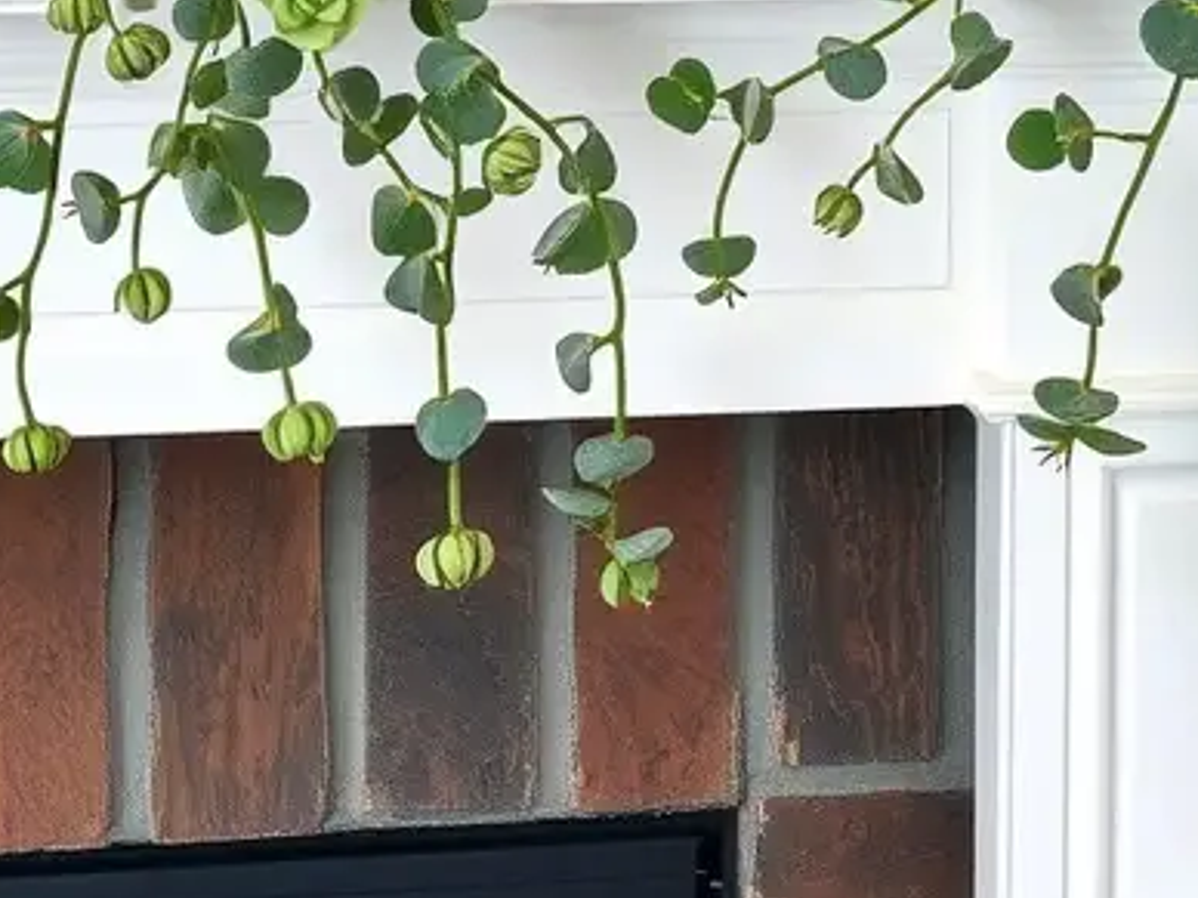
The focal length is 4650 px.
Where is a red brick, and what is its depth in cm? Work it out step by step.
Location: (23, 649)
Edge pixels: (20, 850), (23, 476)
Size in pixels = √((23 − 20)² + (850 − 476)²) = 374 px
Real size ≈ 16.2 cm
Depth = focal length × real size / size in pixels = 4650 × 16.2 / 374 = 201.4 cm
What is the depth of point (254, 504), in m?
2.032
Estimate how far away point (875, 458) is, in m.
2.077
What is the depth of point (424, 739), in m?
2.054
